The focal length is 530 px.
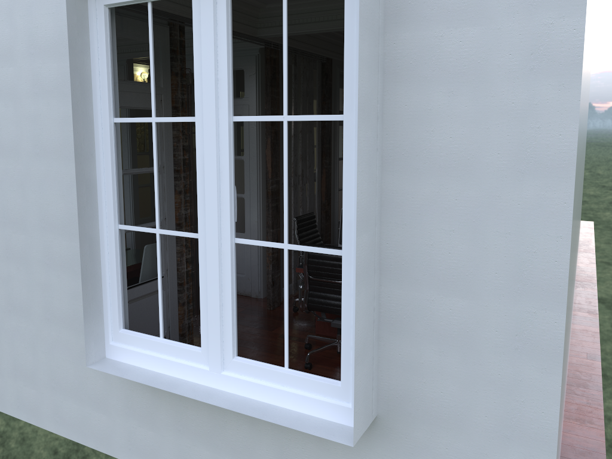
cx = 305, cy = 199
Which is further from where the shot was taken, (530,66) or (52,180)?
(52,180)

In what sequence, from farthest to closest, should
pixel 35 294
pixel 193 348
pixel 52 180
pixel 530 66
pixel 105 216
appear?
pixel 35 294 > pixel 52 180 > pixel 105 216 > pixel 193 348 > pixel 530 66

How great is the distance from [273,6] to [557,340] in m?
3.72

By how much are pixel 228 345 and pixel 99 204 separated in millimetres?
1005

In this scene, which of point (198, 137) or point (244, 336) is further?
point (244, 336)

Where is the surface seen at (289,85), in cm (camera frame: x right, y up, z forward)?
(-27, 186, 856)

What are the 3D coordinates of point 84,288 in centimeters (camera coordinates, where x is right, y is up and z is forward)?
(-113, -45, 271)

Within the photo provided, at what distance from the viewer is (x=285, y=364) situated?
2356 millimetres

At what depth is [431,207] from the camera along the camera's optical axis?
6.78 ft

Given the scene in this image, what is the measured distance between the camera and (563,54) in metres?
1.79

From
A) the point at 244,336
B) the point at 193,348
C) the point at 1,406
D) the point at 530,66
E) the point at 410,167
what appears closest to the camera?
the point at 530,66

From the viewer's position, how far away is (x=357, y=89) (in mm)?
2010

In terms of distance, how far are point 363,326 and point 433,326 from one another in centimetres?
29

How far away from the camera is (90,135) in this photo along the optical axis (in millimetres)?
2682

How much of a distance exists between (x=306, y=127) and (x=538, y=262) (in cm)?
450

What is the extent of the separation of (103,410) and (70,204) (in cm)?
123

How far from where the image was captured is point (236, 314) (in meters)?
2.46

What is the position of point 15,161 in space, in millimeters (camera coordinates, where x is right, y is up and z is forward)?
(-1780, 235, 3246)

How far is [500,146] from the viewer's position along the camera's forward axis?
1922 mm

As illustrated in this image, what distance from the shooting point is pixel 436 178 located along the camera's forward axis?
2044 mm

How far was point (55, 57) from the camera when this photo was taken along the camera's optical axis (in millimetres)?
2972

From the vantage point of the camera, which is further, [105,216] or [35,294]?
[35,294]

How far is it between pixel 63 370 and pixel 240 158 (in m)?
3.18
